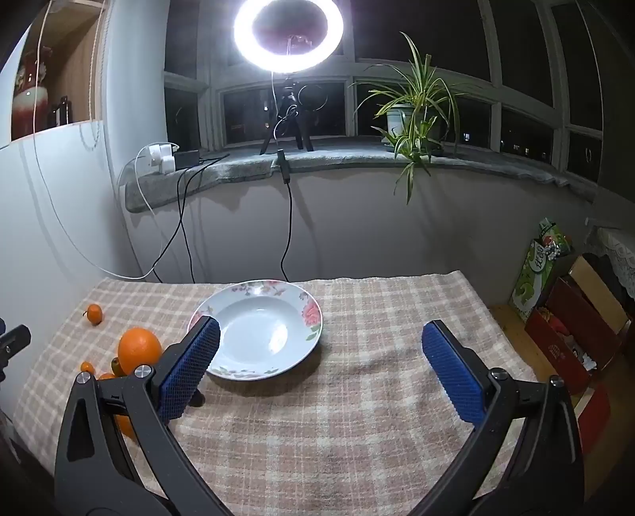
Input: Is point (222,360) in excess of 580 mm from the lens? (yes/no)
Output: No
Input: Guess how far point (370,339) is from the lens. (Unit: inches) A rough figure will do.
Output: 12 in
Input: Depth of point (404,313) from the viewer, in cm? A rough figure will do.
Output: 34 cm
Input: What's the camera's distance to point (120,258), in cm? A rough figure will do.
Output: 52 cm
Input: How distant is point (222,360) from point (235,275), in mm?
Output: 362 mm
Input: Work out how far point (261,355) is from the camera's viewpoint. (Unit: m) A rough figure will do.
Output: 0.28 m
